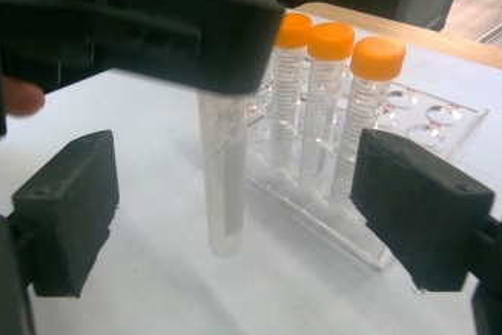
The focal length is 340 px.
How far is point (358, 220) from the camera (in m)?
0.211
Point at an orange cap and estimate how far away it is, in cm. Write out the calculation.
Position in the image: (379, 51)
Endpoints: (354, 54), (402, 62)
Apparent size = sqrt((402 - 354)^2 + (62 - 54)^2) = 49 px
Physical size: about 2.0 cm
Depth = focal length * physical size / apparent size = 340 * 2.0 / 49 = 13.9 cm
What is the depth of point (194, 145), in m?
0.292
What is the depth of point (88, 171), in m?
0.095
